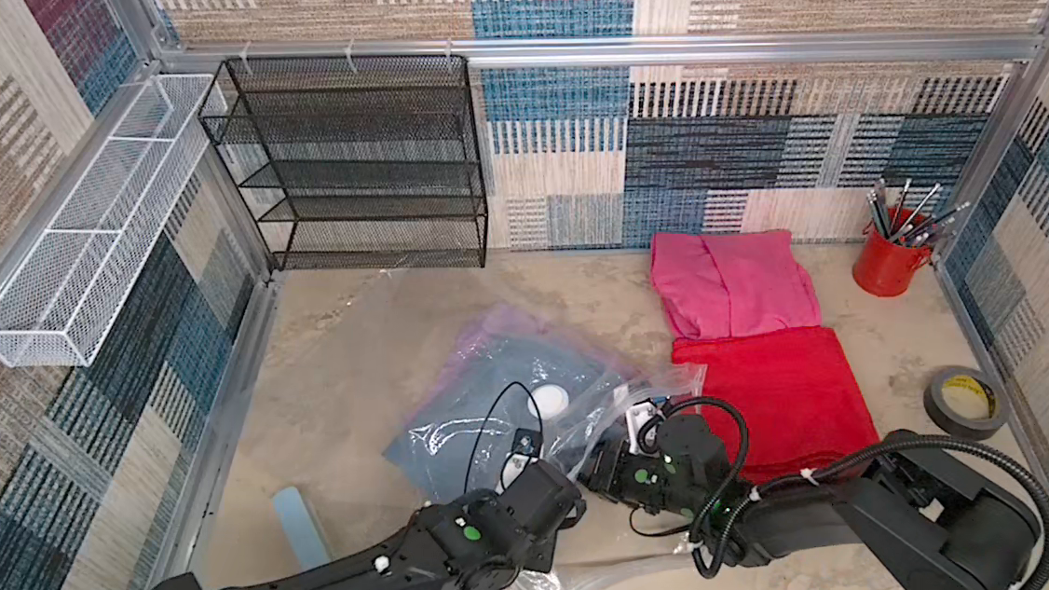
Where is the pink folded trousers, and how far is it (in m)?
(715, 283), 1.106 m
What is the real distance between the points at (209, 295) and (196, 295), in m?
0.033
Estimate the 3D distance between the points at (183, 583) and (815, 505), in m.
0.477
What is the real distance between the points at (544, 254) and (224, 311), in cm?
53.8
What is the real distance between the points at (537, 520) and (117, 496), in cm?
56.7
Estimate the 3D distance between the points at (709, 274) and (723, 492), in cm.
44.8
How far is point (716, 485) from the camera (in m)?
0.734
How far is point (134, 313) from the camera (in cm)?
91.0
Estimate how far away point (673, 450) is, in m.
0.724
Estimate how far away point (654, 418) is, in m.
0.852
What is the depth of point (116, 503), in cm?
86.7
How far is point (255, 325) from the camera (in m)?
1.189
